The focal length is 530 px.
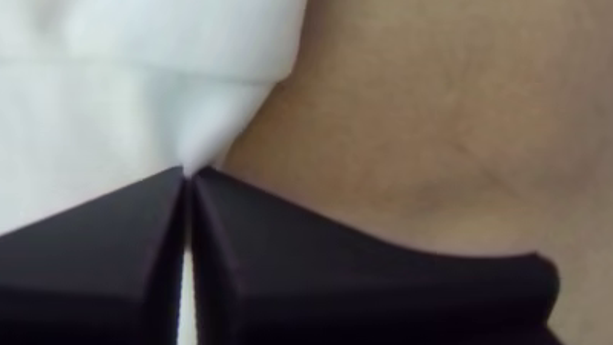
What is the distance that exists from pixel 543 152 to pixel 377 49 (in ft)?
0.153

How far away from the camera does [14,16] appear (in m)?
0.100

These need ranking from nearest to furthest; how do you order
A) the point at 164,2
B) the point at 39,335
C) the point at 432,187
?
1. the point at 39,335
2. the point at 164,2
3. the point at 432,187

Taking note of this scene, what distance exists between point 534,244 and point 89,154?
0.109m

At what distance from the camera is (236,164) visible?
0.114 metres

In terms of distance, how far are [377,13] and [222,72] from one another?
34mm

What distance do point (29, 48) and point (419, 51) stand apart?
85mm

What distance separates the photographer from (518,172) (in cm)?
11.5

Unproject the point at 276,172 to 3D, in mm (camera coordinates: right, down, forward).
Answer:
(-7, 0, 116)

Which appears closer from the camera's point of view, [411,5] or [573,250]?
[411,5]

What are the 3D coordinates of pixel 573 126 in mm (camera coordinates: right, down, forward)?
(62, -7, 111)

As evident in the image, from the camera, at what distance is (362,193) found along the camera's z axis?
0.118m

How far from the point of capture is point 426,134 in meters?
0.112

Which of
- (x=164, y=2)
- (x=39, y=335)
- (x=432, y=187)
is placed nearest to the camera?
(x=39, y=335)

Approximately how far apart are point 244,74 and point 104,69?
0.030 metres

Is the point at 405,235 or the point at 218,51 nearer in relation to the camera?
the point at 218,51

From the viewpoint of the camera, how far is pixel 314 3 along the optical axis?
102 mm

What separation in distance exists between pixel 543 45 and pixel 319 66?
50 mm

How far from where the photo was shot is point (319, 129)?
11.3 cm

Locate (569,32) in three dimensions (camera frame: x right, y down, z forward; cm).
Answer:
(5.9, -2.6, 10.3)

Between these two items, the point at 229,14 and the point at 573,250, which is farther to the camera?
the point at 573,250

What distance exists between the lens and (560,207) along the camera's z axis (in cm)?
11.9

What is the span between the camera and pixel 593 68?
10.6 cm
